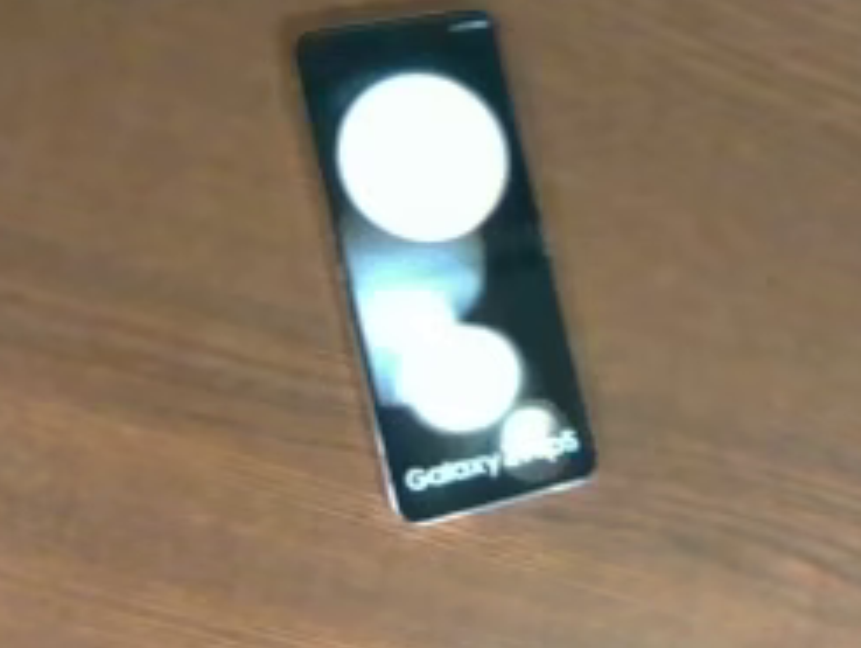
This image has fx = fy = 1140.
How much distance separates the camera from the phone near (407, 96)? It's 0.386 m away.
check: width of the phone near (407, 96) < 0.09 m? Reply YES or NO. YES
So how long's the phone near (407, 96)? close to 0.167 m
